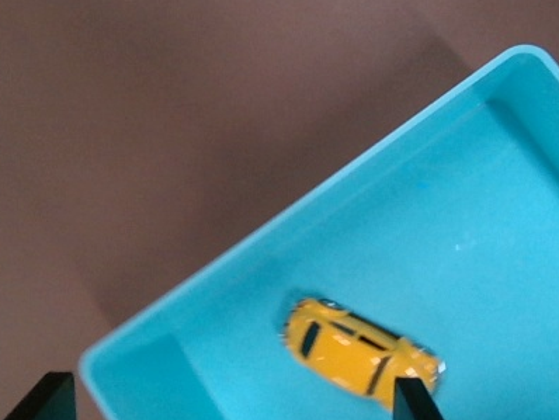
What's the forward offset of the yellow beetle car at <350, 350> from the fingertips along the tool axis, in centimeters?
Something like 16.0 cm.
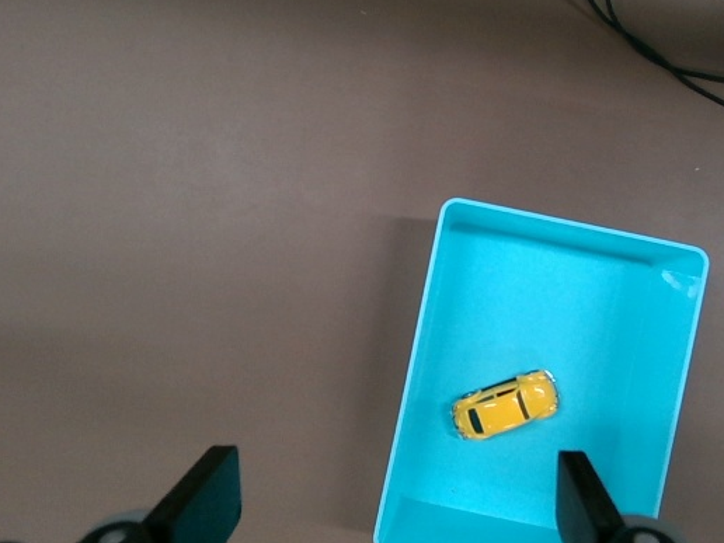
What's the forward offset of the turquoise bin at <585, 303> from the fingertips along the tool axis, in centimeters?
Something like 39.9 cm.
